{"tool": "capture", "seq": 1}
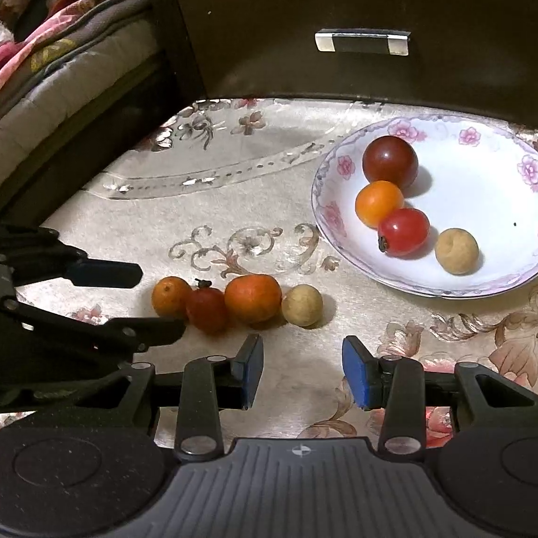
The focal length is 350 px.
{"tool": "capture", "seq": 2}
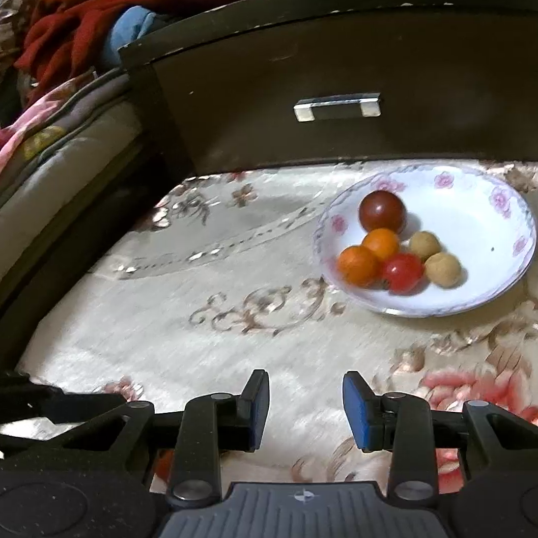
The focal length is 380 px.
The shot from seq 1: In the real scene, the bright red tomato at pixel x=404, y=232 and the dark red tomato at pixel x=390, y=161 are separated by six centimetres, point to point.
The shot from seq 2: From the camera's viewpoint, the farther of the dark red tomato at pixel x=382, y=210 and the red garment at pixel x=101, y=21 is the red garment.
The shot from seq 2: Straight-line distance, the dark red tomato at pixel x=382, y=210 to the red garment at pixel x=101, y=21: forty-seven centimetres.
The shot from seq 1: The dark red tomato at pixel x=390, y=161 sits twenty-three centimetres from the camera.
